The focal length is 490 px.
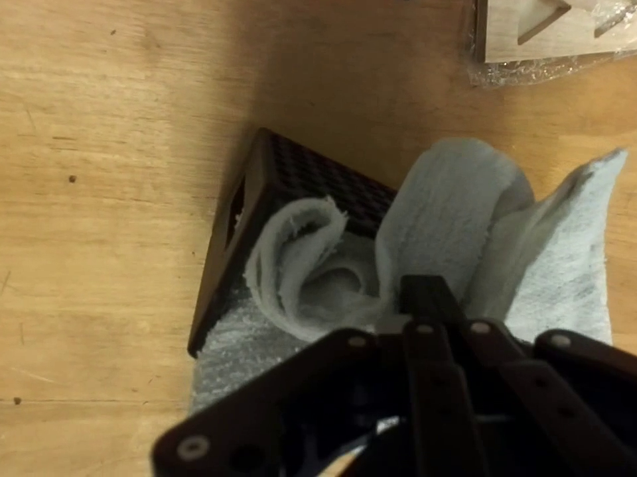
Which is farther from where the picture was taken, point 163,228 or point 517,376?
point 163,228

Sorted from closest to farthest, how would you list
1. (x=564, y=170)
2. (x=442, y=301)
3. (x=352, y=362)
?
1. (x=352, y=362)
2. (x=442, y=301)
3. (x=564, y=170)

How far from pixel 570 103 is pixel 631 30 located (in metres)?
0.051

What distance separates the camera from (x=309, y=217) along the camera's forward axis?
17.2cm

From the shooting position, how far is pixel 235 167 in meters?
0.304

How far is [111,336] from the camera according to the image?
0.337 metres

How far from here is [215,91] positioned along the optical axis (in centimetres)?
28.6

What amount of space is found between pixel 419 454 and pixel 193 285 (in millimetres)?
275

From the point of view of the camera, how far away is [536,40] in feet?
0.917

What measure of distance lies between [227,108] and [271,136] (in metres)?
0.036

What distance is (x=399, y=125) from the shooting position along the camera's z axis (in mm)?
306

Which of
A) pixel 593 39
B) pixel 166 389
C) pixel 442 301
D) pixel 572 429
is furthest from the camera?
pixel 166 389

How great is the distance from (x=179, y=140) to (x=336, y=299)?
0.563 ft

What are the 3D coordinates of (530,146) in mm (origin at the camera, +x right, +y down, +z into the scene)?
(143, -62, 322)

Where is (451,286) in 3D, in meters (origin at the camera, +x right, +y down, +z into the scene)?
(0.048, 0.017, 0.173)

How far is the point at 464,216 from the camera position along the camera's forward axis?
17.3cm

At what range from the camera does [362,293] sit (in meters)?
0.172

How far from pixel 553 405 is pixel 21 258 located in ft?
1.043

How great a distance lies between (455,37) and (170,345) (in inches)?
10.87

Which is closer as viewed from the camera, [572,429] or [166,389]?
[572,429]

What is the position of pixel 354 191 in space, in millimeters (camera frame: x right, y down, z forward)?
(19, -24, 248)

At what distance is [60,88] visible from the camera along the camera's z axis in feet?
0.905
